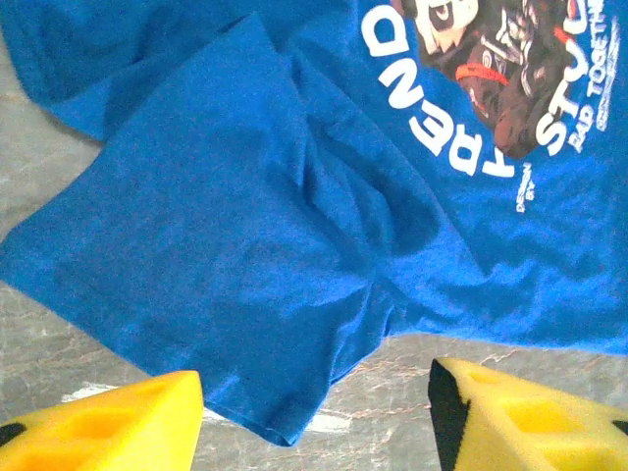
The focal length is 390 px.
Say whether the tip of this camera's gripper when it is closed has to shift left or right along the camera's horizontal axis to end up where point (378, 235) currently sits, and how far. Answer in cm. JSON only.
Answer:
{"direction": "right", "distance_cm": 3.9}

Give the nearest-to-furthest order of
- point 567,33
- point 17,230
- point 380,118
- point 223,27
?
point 17,230, point 223,27, point 380,118, point 567,33

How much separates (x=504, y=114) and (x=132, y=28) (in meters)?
0.243

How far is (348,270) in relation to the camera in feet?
0.724

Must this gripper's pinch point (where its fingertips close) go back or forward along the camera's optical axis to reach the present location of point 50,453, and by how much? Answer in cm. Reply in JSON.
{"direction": "back", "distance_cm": 3.6}

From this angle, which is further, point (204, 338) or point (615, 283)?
point (615, 283)

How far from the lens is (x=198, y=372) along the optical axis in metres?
0.193

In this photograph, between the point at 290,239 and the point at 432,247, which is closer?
the point at 290,239

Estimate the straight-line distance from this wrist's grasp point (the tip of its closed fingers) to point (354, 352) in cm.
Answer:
13.8

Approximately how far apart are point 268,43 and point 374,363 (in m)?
0.192

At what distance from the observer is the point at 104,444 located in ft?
0.192

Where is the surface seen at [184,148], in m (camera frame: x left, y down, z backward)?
(0.060, -0.043, -0.186)

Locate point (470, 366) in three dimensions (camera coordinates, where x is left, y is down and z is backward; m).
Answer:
(-0.036, 0.029, -0.086)

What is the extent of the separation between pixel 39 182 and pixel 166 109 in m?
0.065

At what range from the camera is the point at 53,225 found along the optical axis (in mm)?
170

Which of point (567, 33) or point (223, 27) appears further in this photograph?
point (567, 33)

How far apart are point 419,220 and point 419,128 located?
5.9 centimetres

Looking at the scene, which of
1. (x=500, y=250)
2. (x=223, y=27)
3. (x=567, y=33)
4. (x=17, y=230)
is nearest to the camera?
(x=17, y=230)

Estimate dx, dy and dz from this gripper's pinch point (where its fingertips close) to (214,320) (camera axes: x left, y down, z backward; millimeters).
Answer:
(50, 8, -104)

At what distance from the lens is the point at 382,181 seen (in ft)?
0.746

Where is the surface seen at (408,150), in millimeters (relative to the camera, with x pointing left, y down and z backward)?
(-61, -53, -238)

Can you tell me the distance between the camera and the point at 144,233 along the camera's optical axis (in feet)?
0.606

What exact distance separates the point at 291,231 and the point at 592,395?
0.985ft

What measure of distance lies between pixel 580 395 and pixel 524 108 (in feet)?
0.772

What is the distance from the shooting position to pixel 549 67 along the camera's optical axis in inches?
11.51

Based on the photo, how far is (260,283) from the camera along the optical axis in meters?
0.205

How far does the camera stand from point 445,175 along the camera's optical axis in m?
0.252
